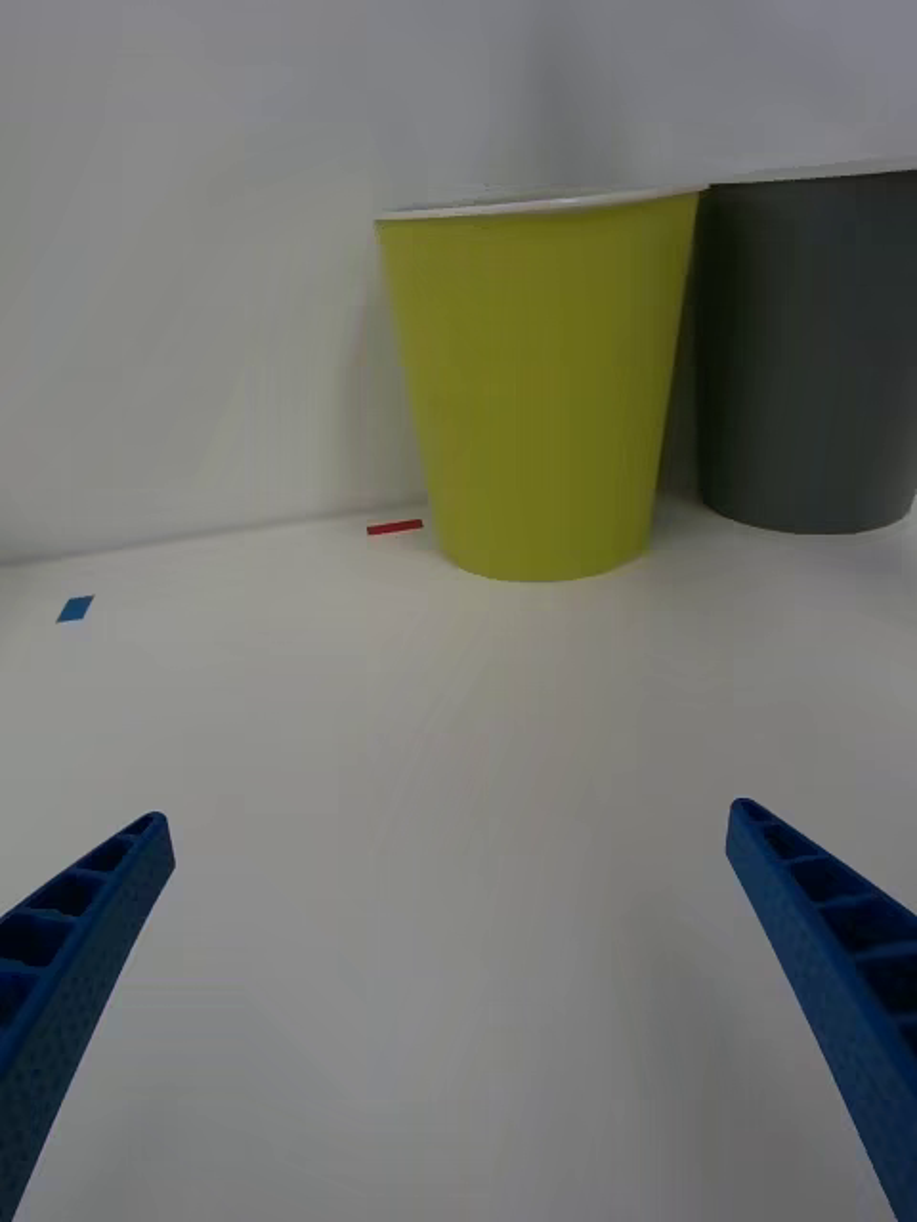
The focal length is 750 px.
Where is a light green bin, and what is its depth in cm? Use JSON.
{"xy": [547, 382], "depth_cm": 43.2}
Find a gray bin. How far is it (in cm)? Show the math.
Location: (812, 354)
Edge pixels: (804, 180), (804, 533)
Apparent size = 533 - 180 = 353 px
Real size ~ 23.1 cm
Distance = focal length * real size / apparent size = 750 * 23.1 / 353 = 49.1 cm
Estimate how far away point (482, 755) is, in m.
0.365
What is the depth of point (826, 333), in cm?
46.2
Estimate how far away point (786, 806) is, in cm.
31.8
